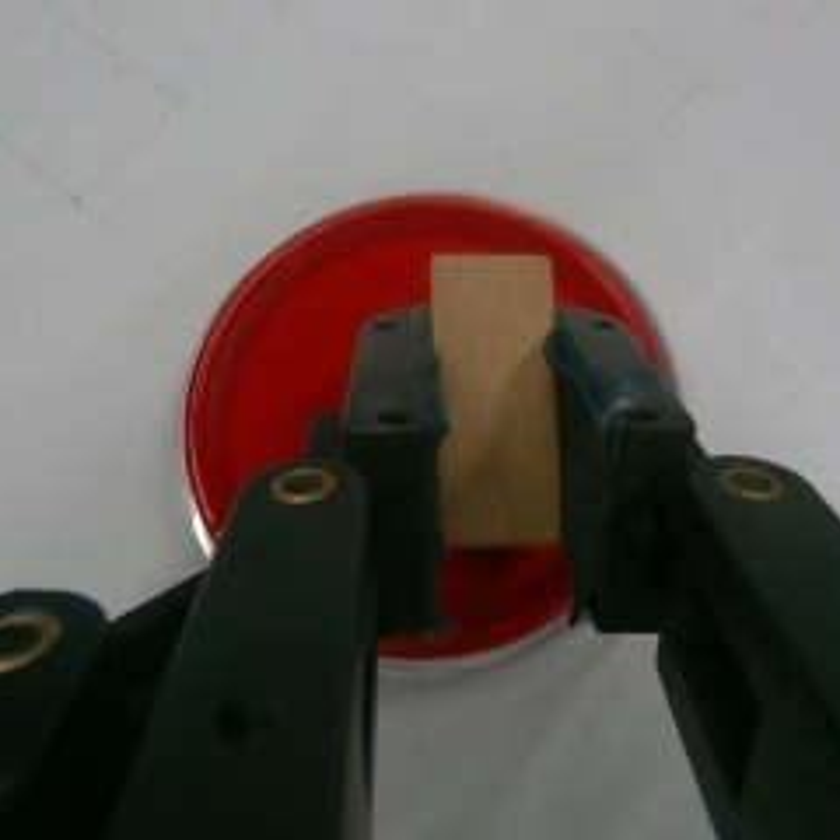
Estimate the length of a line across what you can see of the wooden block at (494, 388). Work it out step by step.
Real size ≈ 3.9 cm
Edge pixels: (492, 255), (498, 542)
Size in the image = √((498 − 492)² + (542 − 255)²) = 287 px
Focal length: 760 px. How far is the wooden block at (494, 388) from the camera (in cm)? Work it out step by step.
Depth = focal length × real size / size in the image = 760 × 3.9 / 287 = 10.3 cm
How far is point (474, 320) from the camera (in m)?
0.104
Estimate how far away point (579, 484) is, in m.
0.093
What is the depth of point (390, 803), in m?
0.117
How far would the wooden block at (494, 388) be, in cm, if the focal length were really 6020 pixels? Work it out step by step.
Depth = focal length × real size / size in the image = 6020 × 3.9 / 287 = 81.8 cm
